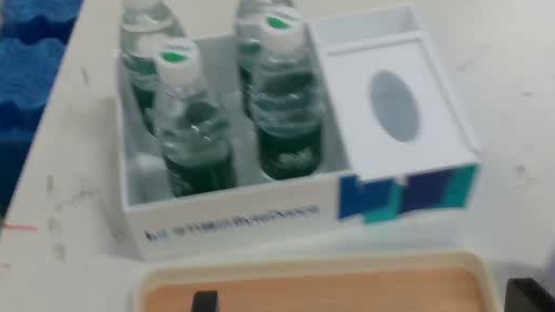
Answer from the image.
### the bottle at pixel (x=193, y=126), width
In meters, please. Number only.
0.052

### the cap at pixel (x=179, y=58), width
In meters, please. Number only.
0.030

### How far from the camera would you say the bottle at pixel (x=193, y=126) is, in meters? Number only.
0.486

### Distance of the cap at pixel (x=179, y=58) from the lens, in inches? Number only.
17.7

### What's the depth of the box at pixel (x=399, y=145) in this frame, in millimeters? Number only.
548

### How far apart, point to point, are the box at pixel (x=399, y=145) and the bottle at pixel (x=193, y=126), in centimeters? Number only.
18.0

